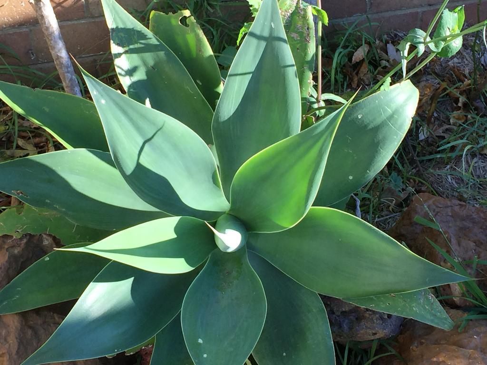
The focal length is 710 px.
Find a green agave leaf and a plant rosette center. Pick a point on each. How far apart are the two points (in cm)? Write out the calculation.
Green agave leaf: pixel (346, 258), depth ≈ 116.9 cm
Plant rosette center: pixel (229, 233), depth ≈ 116.8 cm
Gap in the image plane ≈ 19.8 cm
Depth gap = 116.9 - 116.8 = 0.1 cm
Distance = √(gap in the image plane² + depth gap²) = √(19.8² + 0.1²) = 19.8 cm
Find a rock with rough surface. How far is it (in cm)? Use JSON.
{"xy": [359, 321], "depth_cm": 139.1}
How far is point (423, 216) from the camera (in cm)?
149.5
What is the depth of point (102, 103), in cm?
108.4
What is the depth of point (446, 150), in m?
1.81
